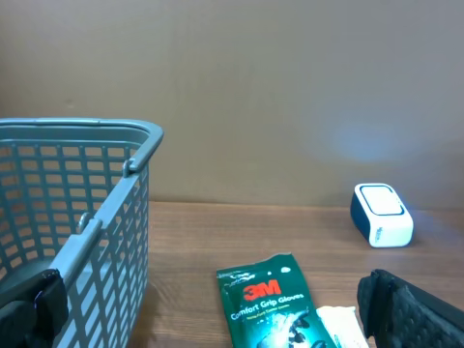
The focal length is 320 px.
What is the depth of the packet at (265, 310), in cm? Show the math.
Real span ≈ 12.6 cm
Edges: (227, 320), (311, 299)
Span in the image = √((311 - 227)² + (320 - 299)²) = 87 px
Depth = focal length × real span / span in the image = 320 × 12.6 / 87 = 46.3 cm
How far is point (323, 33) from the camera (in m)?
0.609
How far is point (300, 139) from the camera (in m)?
0.707
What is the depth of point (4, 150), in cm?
49.0
